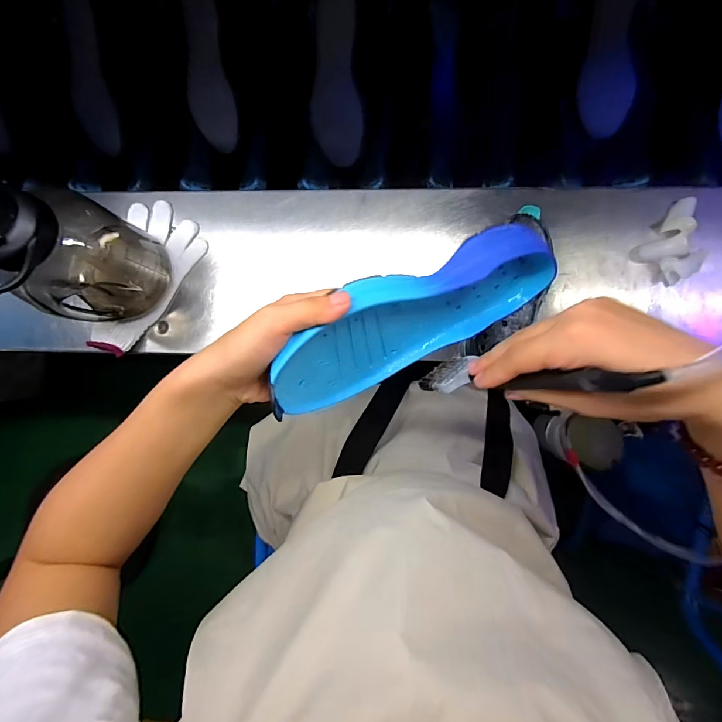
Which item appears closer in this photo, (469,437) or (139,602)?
(469,437)

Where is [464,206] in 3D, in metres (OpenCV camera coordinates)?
(0.143, -0.216, 0.515)

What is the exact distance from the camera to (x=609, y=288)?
0.502 m

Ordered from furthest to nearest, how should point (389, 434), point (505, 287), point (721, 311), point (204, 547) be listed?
1. point (204, 547)
2. point (721, 311)
3. point (389, 434)
4. point (505, 287)

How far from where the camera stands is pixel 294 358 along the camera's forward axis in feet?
0.838

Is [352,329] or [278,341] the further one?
[352,329]

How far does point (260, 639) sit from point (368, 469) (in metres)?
0.206

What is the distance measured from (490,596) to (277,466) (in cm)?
32.2

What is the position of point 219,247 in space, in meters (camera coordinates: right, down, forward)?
(-0.203, -0.164, 0.540)

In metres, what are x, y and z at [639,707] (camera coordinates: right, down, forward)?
(0.126, 0.155, 0.192)

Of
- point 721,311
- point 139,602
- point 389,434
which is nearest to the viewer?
point 389,434

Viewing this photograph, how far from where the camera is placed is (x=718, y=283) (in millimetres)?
498

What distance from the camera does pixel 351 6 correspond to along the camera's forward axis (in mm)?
494

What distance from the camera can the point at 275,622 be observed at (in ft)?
0.747

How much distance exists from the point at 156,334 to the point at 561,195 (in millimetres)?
598

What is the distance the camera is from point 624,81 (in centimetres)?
51.9

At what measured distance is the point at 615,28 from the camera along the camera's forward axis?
50.4 centimetres

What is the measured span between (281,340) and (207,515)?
1256mm

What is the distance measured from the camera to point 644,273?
19.86 inches

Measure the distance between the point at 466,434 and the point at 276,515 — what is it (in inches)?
9.38

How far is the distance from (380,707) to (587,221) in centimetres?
55.6

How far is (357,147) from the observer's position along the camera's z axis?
1.845 feet
